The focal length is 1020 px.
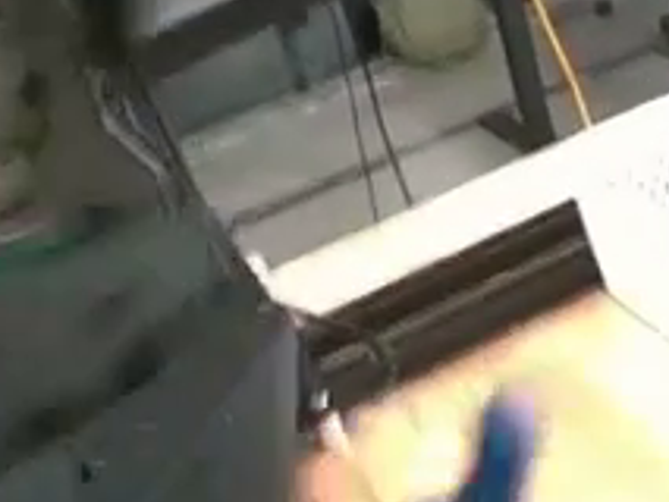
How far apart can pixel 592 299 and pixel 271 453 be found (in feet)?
1.62

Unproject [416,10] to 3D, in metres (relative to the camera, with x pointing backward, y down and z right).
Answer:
(-3.457, -0.829, 0.285)

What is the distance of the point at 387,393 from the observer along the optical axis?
0.55 metres

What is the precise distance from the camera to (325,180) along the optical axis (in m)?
2.98

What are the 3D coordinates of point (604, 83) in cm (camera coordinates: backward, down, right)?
(-311.3, -52.7, 85.0)

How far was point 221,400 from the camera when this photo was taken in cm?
8.3

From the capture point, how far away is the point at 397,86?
3.50m

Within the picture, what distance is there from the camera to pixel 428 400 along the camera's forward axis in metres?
0.53

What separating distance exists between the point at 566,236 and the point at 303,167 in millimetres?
2526

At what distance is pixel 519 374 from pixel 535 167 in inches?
9.40

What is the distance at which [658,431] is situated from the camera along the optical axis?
45.9cm

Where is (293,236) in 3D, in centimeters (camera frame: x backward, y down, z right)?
(-271.1, -4.1, -10.1)

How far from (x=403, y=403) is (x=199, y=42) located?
1.501 feet

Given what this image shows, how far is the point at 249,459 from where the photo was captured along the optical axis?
0.287 ft

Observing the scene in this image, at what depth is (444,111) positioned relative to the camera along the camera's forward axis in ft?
10.39

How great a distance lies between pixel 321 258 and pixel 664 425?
0.29 metres

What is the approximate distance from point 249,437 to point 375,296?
1.699ft

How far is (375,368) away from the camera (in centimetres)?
55.2
